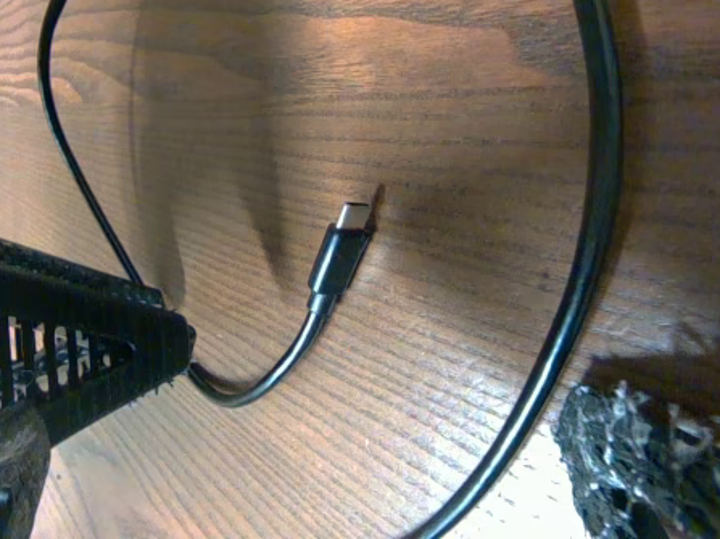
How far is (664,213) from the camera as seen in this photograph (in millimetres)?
91

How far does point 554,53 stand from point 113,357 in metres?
0.12

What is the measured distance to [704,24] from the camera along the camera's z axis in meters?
0.09

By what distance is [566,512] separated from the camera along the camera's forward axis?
105 mm

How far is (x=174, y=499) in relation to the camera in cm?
21.5

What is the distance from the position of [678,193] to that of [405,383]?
6.9cm

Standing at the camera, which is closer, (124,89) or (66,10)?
(124,89)

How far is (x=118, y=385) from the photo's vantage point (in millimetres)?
121

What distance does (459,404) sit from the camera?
11.9cm

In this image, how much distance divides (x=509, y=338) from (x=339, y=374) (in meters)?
0.05

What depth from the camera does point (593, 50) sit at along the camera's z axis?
0.311 feet

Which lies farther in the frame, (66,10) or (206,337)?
(66,10)

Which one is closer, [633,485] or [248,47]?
[633,485]

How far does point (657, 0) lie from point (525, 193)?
0.121 ft

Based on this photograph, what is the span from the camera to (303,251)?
15.0cm

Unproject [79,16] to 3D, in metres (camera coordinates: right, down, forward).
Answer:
(-0.149, -0.135, 0.258)

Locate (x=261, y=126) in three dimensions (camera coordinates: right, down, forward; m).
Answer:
(-0.031, -0.045, 0.160)
